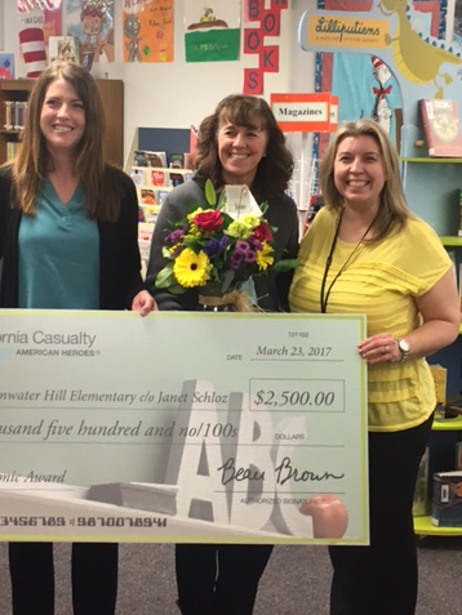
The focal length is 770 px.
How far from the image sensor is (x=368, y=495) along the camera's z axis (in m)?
1.91

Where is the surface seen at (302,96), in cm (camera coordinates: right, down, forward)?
(31, -92, 334)

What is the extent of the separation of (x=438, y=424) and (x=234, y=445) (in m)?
1.46

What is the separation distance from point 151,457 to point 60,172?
0.77 metres

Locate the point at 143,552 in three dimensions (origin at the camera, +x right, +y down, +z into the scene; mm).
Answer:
(-332, 931, 2961)

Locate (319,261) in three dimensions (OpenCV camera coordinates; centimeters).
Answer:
(23, -12, 203)

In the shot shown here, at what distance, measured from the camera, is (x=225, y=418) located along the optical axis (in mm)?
1858

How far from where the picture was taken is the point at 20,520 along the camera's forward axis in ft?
5.96

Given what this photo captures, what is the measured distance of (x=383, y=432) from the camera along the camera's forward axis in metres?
1.98

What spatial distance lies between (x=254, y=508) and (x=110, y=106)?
3813 mm

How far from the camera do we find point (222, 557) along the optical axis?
7.12 feet

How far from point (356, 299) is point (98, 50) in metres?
3.92

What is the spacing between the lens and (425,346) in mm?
1925

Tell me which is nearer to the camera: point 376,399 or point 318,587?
point 376,399

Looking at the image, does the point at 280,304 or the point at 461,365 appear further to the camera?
the point at 461,365

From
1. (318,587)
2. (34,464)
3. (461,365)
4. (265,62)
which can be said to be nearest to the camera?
(34,464)

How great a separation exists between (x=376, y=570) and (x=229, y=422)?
0.63 meters

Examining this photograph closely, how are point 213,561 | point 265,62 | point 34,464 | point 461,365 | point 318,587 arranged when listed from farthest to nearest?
point 265,62, point 461,365, point 318,587, point 213,561, point 34,464

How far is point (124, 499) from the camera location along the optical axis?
184 cm

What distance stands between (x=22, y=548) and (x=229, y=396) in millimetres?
700

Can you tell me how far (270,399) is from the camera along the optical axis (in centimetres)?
187

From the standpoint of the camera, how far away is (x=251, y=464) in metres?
1.86
